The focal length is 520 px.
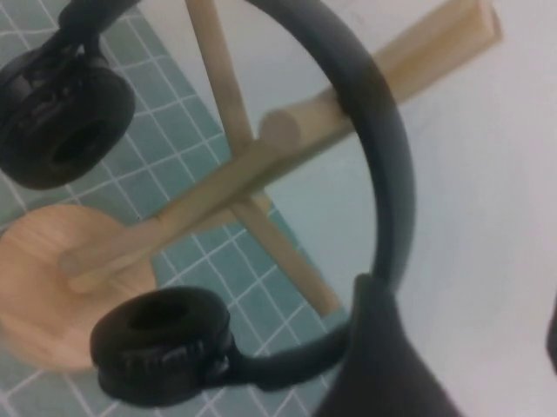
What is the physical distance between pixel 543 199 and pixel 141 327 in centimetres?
35.8

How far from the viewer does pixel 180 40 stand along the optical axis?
1.905ft

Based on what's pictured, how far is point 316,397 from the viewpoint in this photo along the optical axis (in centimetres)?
51.9

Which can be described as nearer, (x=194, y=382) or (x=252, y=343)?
(x=194, y=382)

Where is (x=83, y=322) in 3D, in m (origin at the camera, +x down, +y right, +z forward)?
(0.074, -0.127, 0.359)

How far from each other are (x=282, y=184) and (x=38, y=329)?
0.306 metres

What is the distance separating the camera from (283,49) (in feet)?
1.671

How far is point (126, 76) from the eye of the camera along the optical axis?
53.8 cm

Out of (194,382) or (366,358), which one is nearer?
(366,358)

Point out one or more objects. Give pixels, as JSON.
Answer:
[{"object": "headband", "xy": [383, 174]}]

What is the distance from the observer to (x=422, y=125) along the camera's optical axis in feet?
1.545

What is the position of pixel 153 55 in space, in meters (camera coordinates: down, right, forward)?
(-0.175, -0.129, 0.579)

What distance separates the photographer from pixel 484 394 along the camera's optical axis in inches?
22.00

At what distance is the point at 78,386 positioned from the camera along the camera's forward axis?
36.8 cm

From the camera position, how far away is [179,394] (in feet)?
0.768

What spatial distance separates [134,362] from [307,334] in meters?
0.339

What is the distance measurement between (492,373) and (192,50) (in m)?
0.466

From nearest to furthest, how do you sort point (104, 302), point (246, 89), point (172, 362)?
1. point (172, 362)
2. point (104, 302)
3. point (246, 89)
